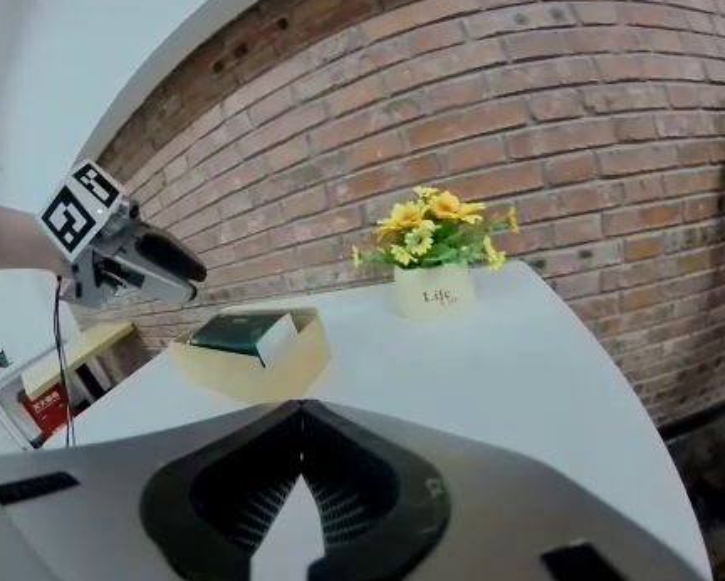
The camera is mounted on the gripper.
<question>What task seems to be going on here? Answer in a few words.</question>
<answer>Handling a dark green item in a box</answer>
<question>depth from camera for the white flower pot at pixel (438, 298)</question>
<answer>0.377 m</answer>
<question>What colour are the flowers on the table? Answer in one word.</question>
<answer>Yellow</answer>
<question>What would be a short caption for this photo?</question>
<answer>Grippers over a white table by a brick wall</answer>
